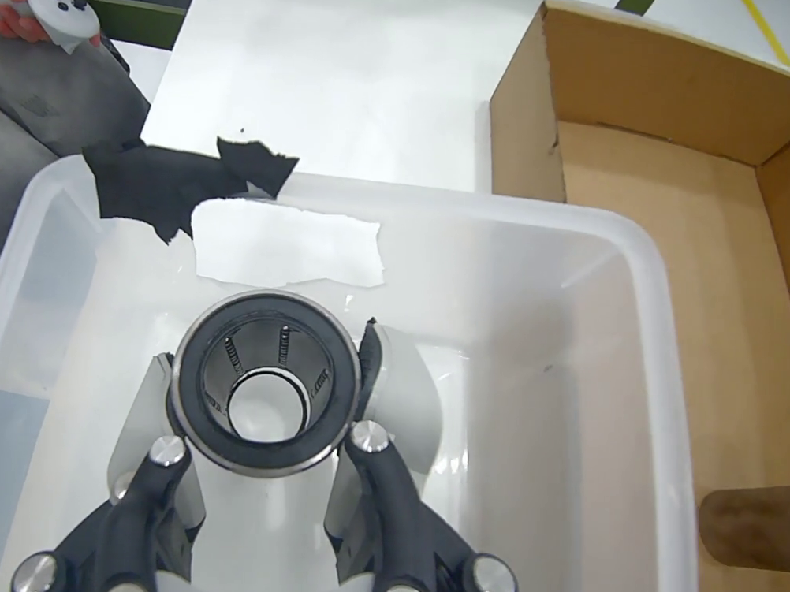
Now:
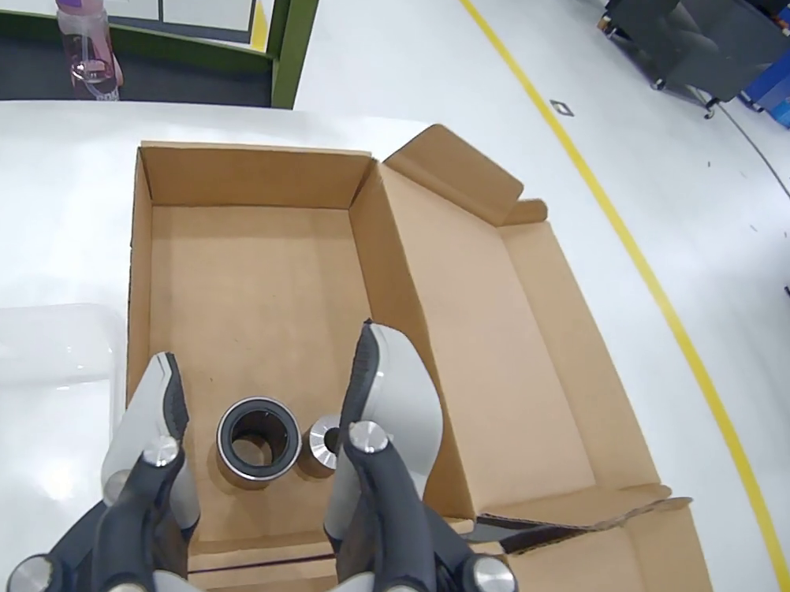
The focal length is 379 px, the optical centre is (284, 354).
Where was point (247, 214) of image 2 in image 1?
[625, 143]
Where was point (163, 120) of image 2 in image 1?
[494, 4]
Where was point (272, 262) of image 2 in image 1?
[665, 220]
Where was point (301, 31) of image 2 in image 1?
out of view
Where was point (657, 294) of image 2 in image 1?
out of view
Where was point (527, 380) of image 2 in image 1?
out of view
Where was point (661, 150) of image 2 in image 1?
out of view
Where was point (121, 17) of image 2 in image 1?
out of view
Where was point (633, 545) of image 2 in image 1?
out of view
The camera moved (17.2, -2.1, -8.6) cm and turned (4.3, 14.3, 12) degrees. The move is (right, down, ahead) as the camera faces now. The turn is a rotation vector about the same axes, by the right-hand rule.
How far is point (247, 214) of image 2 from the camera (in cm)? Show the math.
Same point in image 1: (625, 143)
Lens distortion: too large to triangulate
Estimated depth ≈ 38.2 cm
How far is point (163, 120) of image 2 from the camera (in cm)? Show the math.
Same point in image 1: (494, 4)
Lens distortion: too large to triangulate
Estimated depth ≈ 41.9 cm
